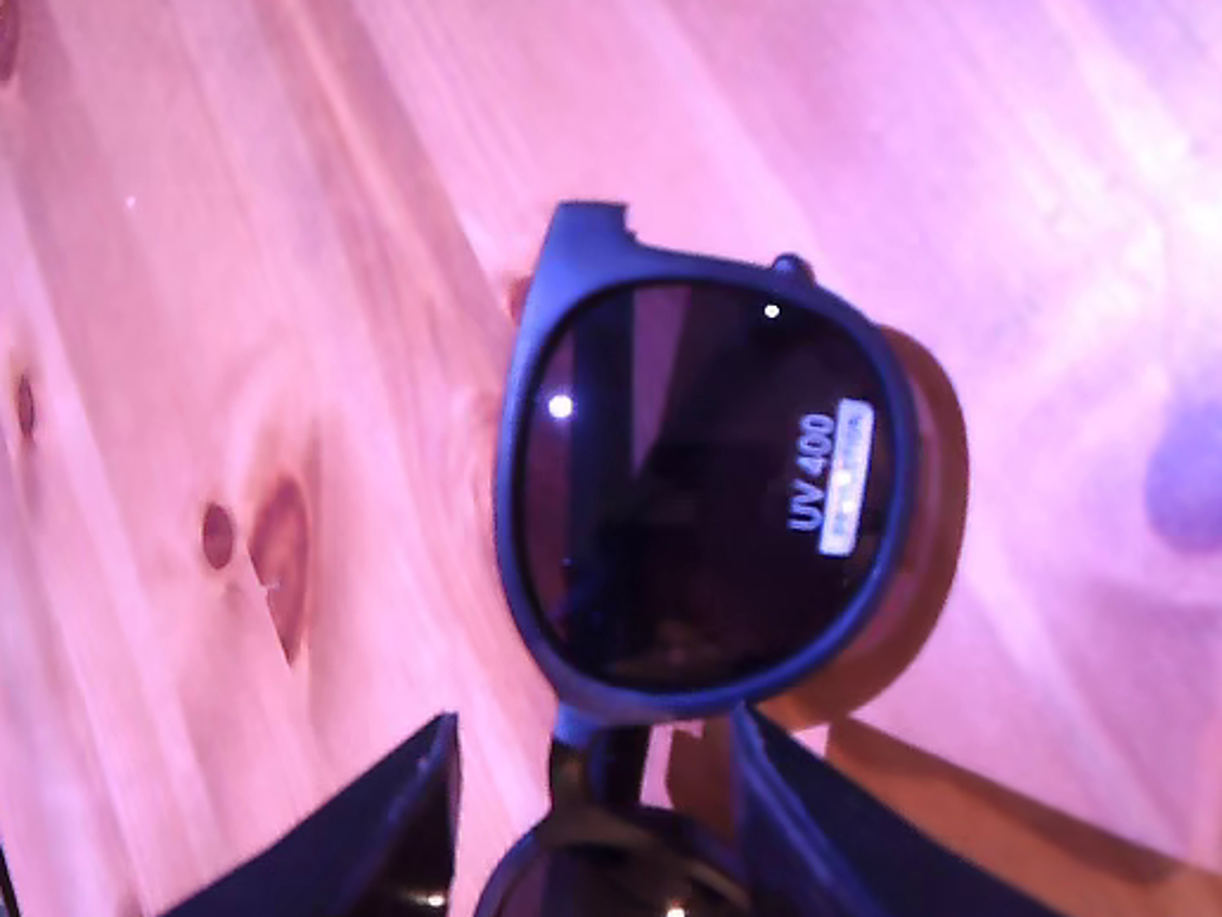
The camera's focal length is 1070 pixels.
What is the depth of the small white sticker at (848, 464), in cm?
12.3
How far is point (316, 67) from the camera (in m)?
0.221
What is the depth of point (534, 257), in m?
0.184
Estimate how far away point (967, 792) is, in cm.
13.8
